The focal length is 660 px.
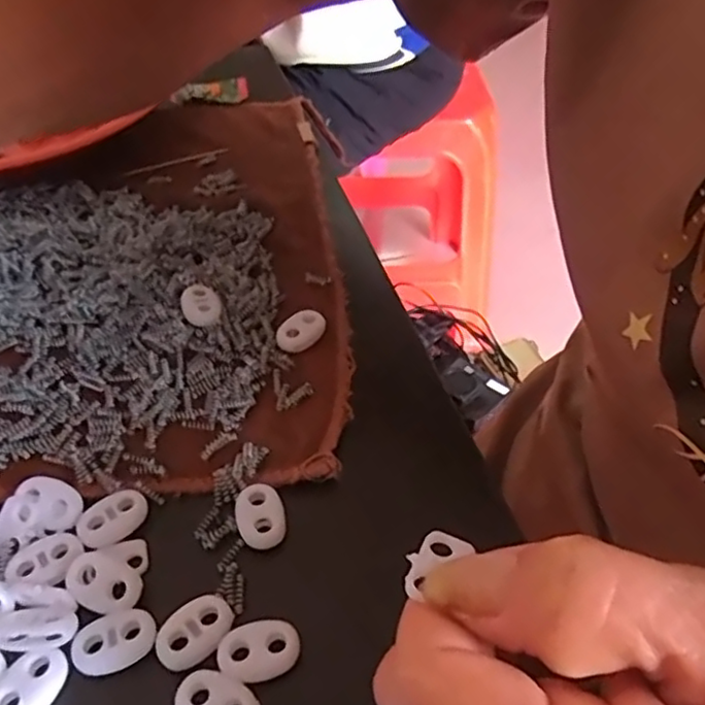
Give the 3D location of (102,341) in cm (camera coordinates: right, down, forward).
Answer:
(-10.0, -0.4, 26.4)

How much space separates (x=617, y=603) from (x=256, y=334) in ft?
0.606

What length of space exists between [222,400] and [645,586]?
0.164 meters

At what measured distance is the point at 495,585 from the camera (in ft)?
0.420

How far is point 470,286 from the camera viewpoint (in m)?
1.181

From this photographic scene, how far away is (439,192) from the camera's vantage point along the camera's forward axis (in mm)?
1494

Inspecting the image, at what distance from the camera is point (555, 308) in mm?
1516

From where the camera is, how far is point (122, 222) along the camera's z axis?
12.26 inches

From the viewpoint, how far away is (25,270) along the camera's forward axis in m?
0.292

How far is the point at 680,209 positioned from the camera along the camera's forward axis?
0.639 feet

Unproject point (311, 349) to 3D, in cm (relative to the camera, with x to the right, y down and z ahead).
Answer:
(-1.6, -0.1, 26.4)

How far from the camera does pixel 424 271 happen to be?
1.204m

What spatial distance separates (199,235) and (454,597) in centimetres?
22.6

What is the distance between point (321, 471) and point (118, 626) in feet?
0.251

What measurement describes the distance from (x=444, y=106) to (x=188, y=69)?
810 mm

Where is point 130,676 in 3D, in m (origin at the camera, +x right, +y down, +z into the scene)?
(-0.061, 0.089, 0.182)

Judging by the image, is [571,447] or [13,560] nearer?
[13,560]

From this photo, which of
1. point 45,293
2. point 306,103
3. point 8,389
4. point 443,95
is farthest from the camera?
point 443,95

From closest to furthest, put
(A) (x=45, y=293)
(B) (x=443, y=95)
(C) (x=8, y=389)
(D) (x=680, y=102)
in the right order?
1. (D) (x=680, y=102)
2. (C) (x=8, y=389)
3. (A) (x=45, y=293)
4. (B) (x=443, y=95)

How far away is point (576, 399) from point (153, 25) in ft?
0.825

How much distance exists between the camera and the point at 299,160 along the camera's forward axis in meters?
0.371

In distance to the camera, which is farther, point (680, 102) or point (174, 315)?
point (174, 315)

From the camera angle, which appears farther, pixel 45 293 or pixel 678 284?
pixel 45 293
